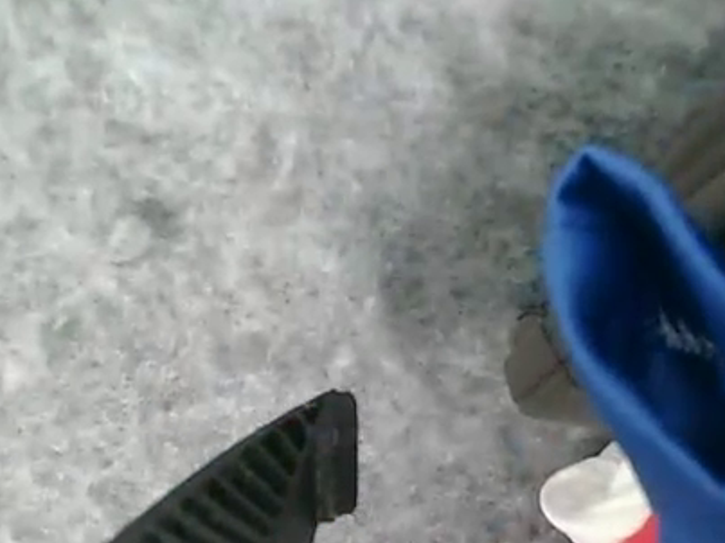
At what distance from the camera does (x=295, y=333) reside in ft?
0.443

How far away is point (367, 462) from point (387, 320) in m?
0.030

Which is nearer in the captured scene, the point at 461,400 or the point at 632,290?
the point at 632,290

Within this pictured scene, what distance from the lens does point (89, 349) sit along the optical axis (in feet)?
0.459

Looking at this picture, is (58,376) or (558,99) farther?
(58,376)

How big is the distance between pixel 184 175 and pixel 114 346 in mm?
34

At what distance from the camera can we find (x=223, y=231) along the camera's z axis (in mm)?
128

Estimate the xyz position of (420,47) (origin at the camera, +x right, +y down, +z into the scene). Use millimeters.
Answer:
(8, -31, 113)

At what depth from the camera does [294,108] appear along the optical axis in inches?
4.67

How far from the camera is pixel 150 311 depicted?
0.136 meters

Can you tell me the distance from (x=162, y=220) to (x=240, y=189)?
1.4 centimetres

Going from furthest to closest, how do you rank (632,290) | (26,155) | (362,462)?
1. (362,462)
2. (26,155)
3. (632,290)

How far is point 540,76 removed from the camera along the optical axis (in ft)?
0.372

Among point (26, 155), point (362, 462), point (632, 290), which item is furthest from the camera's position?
point (362, 462)

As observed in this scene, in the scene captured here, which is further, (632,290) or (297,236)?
(297,236)

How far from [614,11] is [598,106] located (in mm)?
13

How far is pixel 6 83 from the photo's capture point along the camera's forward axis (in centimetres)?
12.1

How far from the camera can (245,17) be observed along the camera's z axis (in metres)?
0.114

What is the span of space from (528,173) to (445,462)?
0.056 meters

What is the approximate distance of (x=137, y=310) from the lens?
0.446 ft

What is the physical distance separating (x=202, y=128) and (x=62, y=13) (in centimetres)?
2.4

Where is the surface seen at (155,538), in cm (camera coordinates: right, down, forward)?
(-2.4, 3.1, 9.5)

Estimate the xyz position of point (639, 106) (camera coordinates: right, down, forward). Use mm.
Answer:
(39, -23, 114)
